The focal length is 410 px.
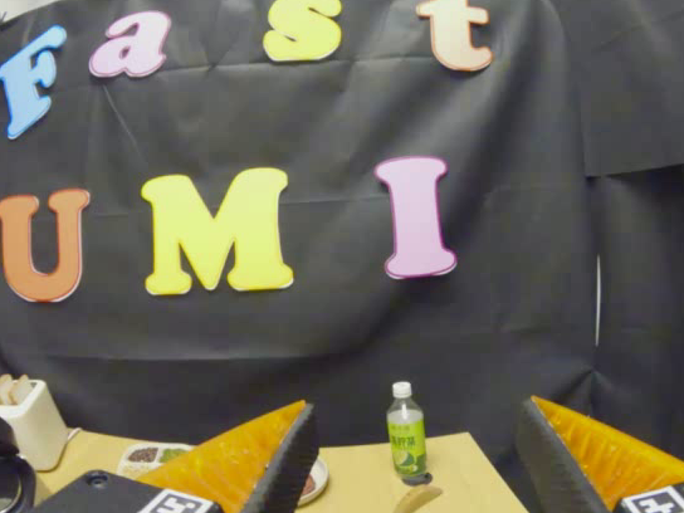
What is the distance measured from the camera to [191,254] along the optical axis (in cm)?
88.7

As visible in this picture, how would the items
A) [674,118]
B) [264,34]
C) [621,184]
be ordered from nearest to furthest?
[674,118] → [621,184] → [264,34]

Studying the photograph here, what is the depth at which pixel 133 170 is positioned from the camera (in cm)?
86.0

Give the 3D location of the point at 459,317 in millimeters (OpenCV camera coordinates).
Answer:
(272, 164, 901)

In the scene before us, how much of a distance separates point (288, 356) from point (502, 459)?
0.64 m

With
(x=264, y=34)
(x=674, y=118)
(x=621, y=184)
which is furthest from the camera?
(x=264, y=34)

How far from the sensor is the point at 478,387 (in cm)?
89.2

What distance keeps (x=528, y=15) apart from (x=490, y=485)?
4.471 feet

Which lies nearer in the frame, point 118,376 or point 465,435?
point 465,435

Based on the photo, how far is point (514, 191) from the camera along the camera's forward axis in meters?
0.91

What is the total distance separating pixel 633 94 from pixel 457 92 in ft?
1.49

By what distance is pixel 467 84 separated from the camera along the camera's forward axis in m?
0.92

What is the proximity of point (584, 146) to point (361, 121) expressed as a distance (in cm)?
59.7

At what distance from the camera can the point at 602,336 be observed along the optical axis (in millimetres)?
852

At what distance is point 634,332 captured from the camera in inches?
29.52

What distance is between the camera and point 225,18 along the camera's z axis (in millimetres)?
859

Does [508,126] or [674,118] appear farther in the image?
[508,126]

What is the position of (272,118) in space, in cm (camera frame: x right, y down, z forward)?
(-17.5, -36.5, 89.4)

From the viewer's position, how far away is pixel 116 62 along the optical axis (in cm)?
82.1

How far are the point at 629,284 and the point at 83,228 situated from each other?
133.2 cm

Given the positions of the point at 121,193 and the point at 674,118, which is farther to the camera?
the point at 121,193

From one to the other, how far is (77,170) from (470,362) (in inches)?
43.85

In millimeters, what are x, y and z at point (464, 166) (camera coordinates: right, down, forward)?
(287, -245, 903)
